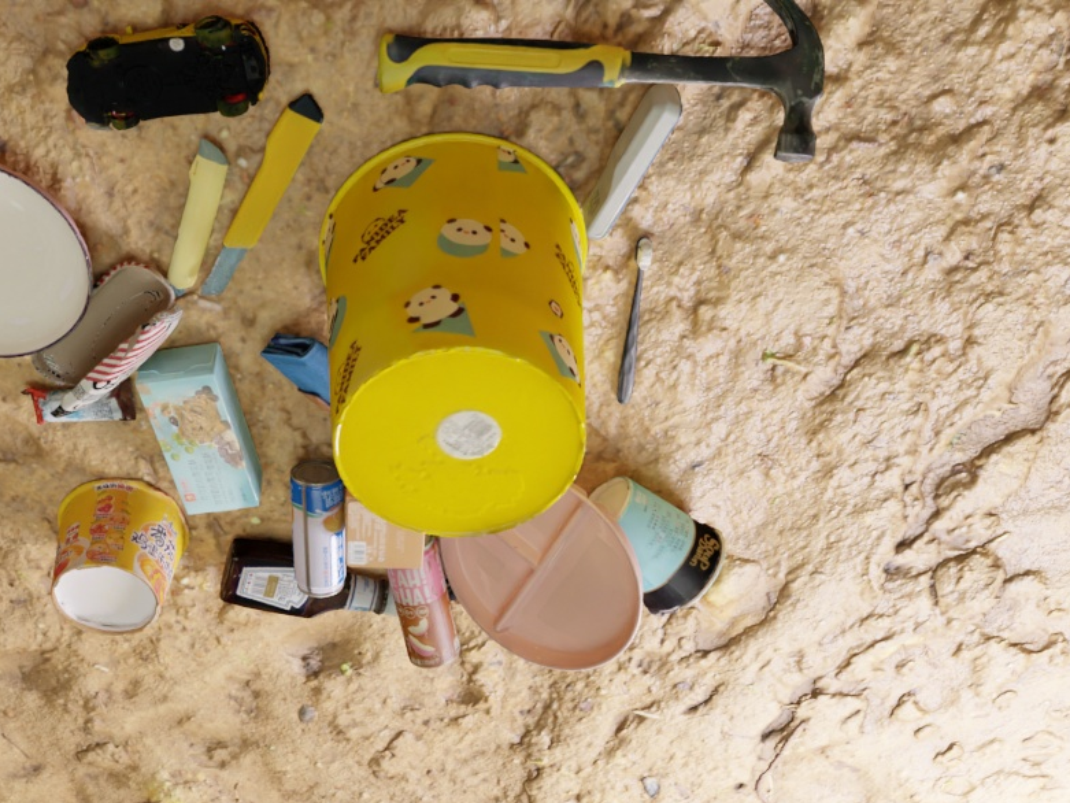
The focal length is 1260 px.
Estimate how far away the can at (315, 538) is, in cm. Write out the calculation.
Opposite edges: (316, 460), (320, 598)
Physical size across the line of sight ≈ 13.9 cm
Apparent size = √((320 − 316)² + (598 − 460)²) = 138 px
Distance = focal length × physical size / apparent size = 1260 × 13.9 / 138 = 126.9 cm
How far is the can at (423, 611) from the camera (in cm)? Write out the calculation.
Opposite edges: (427, 541), (454, 661)
Physical size across the line of sight ≈ 12.9 cm
Apparent size = √((454 − 427)² + (661 − 541)²) = 123 px
Distance = focal length × physical size / apparent size = 1260 × 12.9 / 123 = 132.1 cm
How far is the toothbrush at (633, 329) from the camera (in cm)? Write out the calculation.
Opposite edges: (645, 235), (624, 403)
Physical size across the line of sight ≈ 15.2 cm
Apparent size = √((645 − 624)² + (403 − 235)²) = 169 px
Distance = focal length × physical size / apparent size = 1260 × 15.2 / 169 = 113.3 cm
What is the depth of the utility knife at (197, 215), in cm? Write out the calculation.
Opposite edges: (214, 142), (180, 293)
Physical size across the line of sight ≈ 13.1 cm
Apparent size = √((214 − 180)² + (293 − 142)²) = 155 px
Distance = focal length × physical size / apparent size = 1260 × 13.1 / 155 = 106.5 cm
